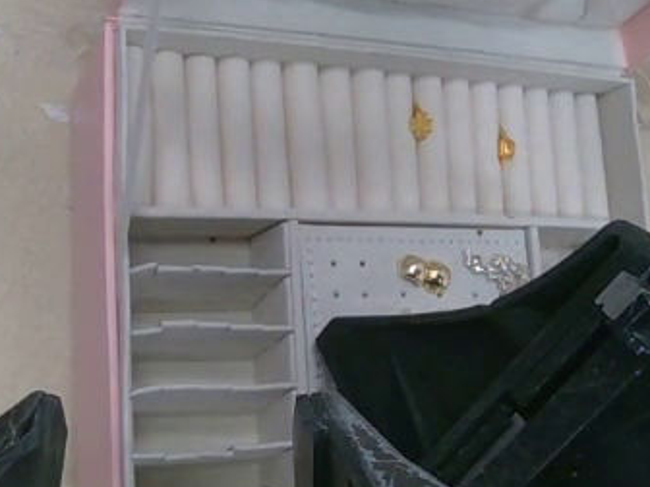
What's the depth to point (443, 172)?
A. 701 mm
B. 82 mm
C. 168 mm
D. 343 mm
D

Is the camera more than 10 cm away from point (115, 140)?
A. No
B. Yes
B

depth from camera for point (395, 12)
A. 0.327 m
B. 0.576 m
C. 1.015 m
A

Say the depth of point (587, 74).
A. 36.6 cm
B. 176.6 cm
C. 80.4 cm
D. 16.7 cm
A

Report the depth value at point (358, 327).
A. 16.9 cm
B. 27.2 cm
B

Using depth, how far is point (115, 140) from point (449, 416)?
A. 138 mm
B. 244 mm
A

